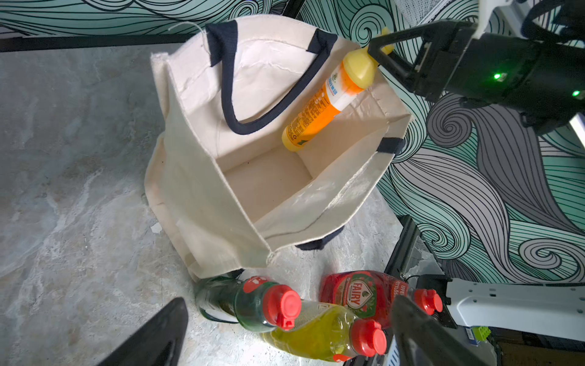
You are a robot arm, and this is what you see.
hand lateral shift for the orange bottle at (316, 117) = 0.048 m right.
up-down alignment to the orange bottle, tool frame = 0.029 m up.
